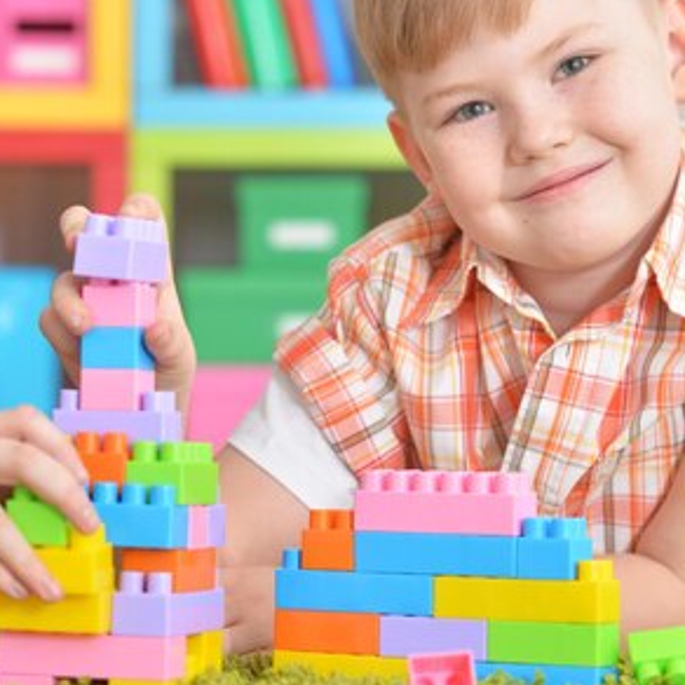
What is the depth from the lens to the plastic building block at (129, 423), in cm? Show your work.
Opposite edges: (53, 416), (182, 417)
True size across the line of sight ≈ 6.4 cm
Apparent size = √((182 - 53)² + (417 - 416)²) = 129 px
Focal length ≈ 1930 px
Depth = focal length × true size / apparent size = 1930 × 6.4 / 129 = 95.8 cm
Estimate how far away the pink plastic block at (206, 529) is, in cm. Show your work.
Opposite edges: (206, 505), (206, 548)
True size across the line of sight ≈ 2.1 cm
Apparent size = 548 - 505 = 43 px
Depth = focal length × true size / apparent size = 1930 × 2.1 / 43 = 94.3 cm
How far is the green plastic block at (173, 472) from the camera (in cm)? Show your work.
Opposite edges: (126, 473), (218, 473)
True size across the line of sight ≈ 4.4 cm
Apparent size = 218 - 126 = 92 px
Depth = focal length × true size / apparent size = 1930 × 4.4 / 92 = 92.3 cm
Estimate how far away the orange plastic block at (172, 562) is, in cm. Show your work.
Opposite edges: (119, 570), (216, 570)
True size across the line of sight ≈ 4.7 cm
Apparent size = 216 - 119 = 97 px
Depth = focal length × true size / apparent size = 1930 × 4.7 / 97 = 93.5 cm
